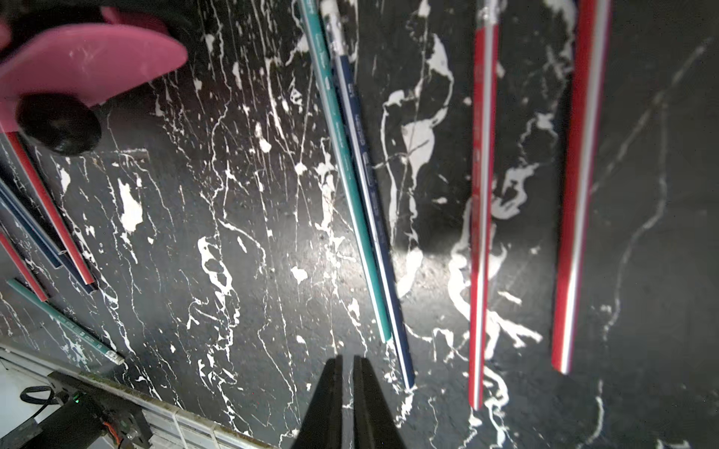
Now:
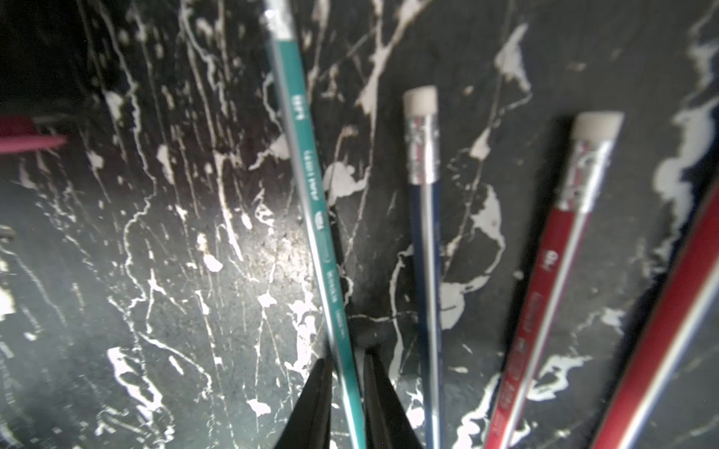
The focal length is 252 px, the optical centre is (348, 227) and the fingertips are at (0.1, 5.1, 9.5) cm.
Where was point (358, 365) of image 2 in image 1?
[367, 213]
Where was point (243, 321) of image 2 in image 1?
[286, 191]
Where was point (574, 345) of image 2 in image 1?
[522, 154]
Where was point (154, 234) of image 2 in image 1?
[229, 131]
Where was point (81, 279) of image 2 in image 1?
[185, 180]
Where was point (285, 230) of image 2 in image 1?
[309, 105]
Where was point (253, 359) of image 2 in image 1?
[293, 225]
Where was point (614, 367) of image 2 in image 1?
[558, 169]
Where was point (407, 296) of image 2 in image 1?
[393, 140]
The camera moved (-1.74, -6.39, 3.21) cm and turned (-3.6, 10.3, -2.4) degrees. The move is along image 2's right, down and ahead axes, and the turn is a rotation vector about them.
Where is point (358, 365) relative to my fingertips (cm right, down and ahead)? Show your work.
Match in image 1: (367, 213)
Lens distortion: small
Without the rotation = (367, 213) rotated by (3.6, -10.3, 2.4) degrees = (322, 197)
Disparity in y = 197 − 365 = -168 px
Pixels from centre = 197 − 227 = -30 px
Depth = (focal length × move down − pixels from centre × move ahead) / disparity = (252 × (-6.39) − (-30) × 3.21) / (-168) = (-1610.28 − (-96.3)) / (-168) = -1513.98 / (-168) = 9.0 cm
Right of the camera ≈ 0.3 cm
Down from the camera ≈ 4.6 cm
From the fingertips = (right, down, depth) − fingertips = (0.3, 4.6, 9.0) − (0.1, 5.1, 9.5) = (0.2, -0.5, -0.5) cm
If I closed now, would that point be between the fingertips? yes
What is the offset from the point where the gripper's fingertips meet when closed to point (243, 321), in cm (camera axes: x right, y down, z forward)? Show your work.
Match in image 1: (286, 191)
Lens distortion: small
Without the rotation = (286, 191) rotated by (3.6, -10.3, 2.4) degrees = (236, 168)
Disparity in y = 168 − 321 = -153 px
Pixels from centre = 168 − 227 = -59 px
Depth = (focal length × move down − pixels from centre × move ahead) / disparity = (252 × (-6.39) − (-59) × 3.21) / (-153) = (-1610.28 − (-189.39)) / (-153) = -1420.89 / (-153) = 9.3 cm
Right of the camera ≈ -3.9 cm
Down from the camera ≈ 3.2 cm
From the fingertips = (right, down, depth) − fingertips = (-3.9, 3.2, 9.3) − (0.1, 5.1, 9.5) = (-4.0, -1.9, -0.2) cm
If I closed now, would that point be between the fingertips? maybe
